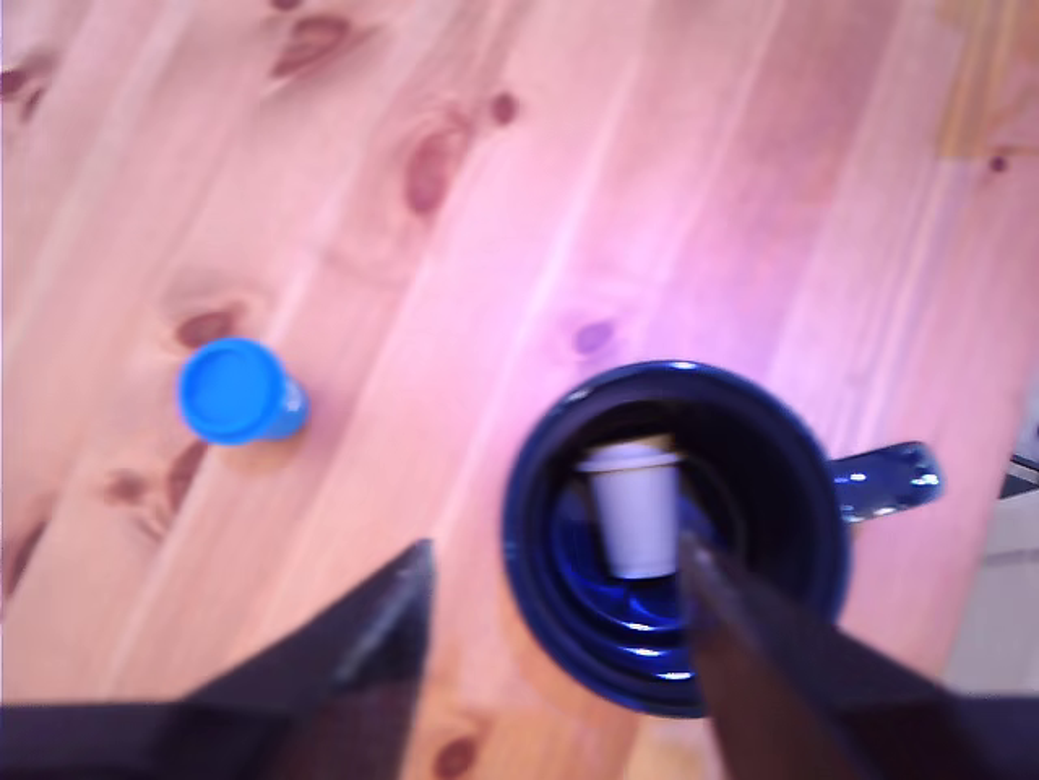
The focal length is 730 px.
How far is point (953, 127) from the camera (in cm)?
28.1
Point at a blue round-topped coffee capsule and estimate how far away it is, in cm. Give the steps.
Position in the image: (236, 394)
Edges: (179, 391), (302, 391)
Span in the image = 302 - 179 = 123 px
True span ≈ 4.1 cm
Depth = focal length · true span / span in the image = 730 · 4.1 / 123 = 24.3 cm
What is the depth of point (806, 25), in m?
0.293
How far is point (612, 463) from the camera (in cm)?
22.9
